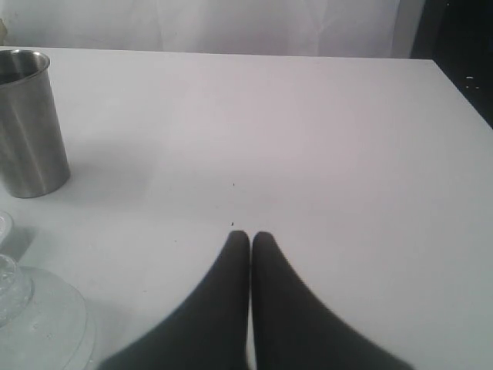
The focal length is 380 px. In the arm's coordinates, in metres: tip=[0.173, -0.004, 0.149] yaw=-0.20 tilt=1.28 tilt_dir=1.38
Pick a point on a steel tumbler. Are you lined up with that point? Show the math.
Steel tumbler: pixel (27, 123)
Going straight down, the gripper lands: below the image
Offset right in the image ≈ -0.189 m
Offset up in the image ≈ 0.211 m
Image right, in the arm's axes = (cos(yaw), sin(yaw)) = (cos(-0.20), sin(-0.20)) = (0.980, -0.199)
Image up, in the arm's axes = (-sin(yaw), cos(yaw)) = (0.199, 0.980)
Move = offset right × image right + offset up × image up = -0.189 × (0.980, -0.199) + 0.211 × (0.199, 0.980) = (-0.143, 0.244) m
Target = tip + move = (0.173, -0.004) + (-0.143, 0.244) = (0.030, 0.240) m
Length of the move = √((-0.143)² + 0.244²) = 0.283 m
Lined up (within 0.02 m)? 0.283 ≥ 0.02, so no
